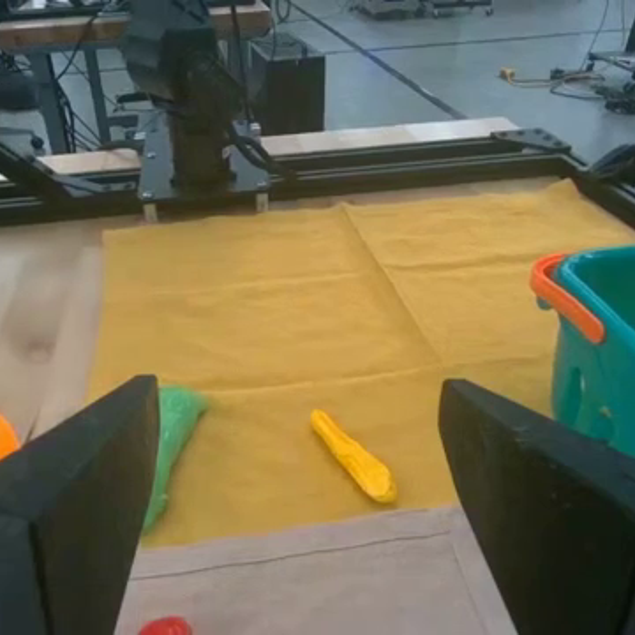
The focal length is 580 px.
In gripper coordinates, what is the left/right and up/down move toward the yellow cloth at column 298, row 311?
You'd move 2.2 cm right and 8.7 cm down.
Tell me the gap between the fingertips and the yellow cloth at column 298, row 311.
Around 30.1 cm to the yellow cloth at column 298, row 311.
